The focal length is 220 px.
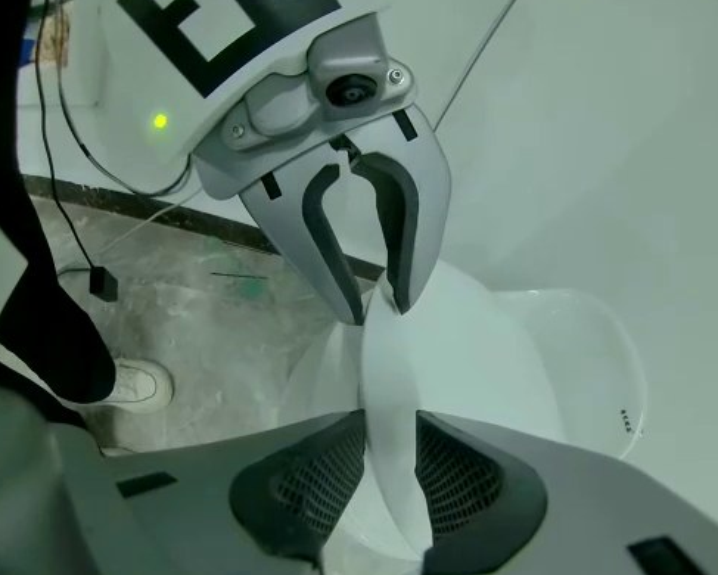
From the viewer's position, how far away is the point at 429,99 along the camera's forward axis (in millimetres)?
396

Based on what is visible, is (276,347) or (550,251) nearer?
(276,347)

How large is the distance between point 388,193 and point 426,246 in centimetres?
3.6

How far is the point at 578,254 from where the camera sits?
0.554m

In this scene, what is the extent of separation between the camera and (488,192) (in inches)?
22.77

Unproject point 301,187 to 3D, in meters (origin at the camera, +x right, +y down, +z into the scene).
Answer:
(-0.026, -0.043, 0.094)

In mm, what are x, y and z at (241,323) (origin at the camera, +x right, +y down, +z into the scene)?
(-305, 88, 548)

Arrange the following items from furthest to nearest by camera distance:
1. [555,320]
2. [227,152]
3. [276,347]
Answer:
[276,347]
[555,320]
[227,152]

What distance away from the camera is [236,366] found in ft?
1.615

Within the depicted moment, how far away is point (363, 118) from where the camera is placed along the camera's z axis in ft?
0.268

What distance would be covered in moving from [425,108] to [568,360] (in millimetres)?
609

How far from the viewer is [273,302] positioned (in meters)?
0.623

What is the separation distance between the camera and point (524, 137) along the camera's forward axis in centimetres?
43.0

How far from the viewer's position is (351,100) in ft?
0.238

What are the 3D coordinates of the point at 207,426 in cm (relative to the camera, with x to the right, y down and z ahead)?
(-34.9, 29.8, 40.3)

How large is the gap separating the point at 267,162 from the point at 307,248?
0.137 feet

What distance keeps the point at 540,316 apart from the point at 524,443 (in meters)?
0.435

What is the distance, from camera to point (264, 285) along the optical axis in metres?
0.637

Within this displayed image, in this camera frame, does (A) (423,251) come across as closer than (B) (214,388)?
Yes

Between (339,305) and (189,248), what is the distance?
0.655m

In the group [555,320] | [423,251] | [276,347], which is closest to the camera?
[423,251]

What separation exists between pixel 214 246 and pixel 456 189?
71.6 cm

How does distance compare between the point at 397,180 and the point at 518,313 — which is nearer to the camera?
the point at 397,180
